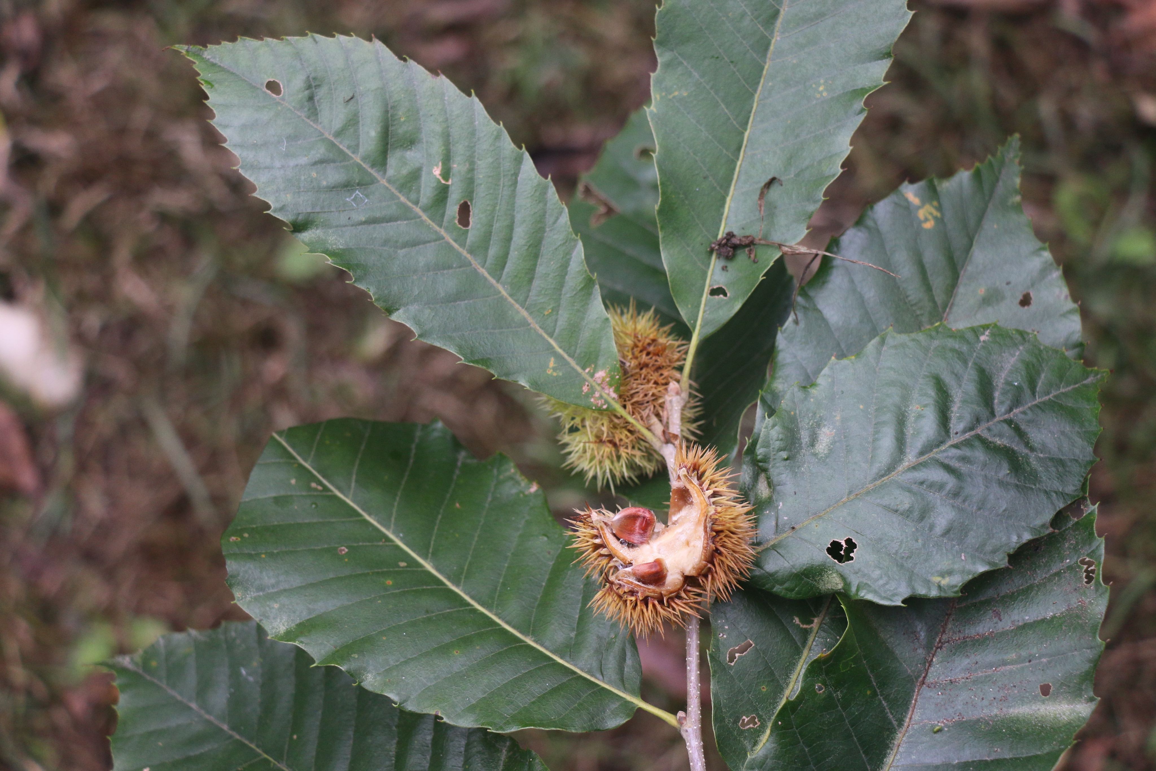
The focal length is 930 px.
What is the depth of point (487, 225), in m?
0.205
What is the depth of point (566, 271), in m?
0.205
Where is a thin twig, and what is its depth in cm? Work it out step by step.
Pixel: (817, 251)
Edge pixels: (755, 239), (898, 276)
Apparent span = sqrt((898 - 755)^2 + (276 - 239)^2) = 148 px
True span: about 3.3 cm
Distance from the camera = focal length * true span / apparent span = 930 * 3.3 / 148 = 20.7 cm
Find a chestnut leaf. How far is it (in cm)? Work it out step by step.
Pixel: (427, 579)
Edge pixels: (250, 479), (673, 718)
Apparent span = sqrt((673 - 250)^2 + (718 - 479)^2) = 486 px
True span: about 11.0 cm
Distance from the camera = focal length * true span / apparent span = 930 * 11.0 / 486 = 21.0 cm
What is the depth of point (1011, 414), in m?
0.187
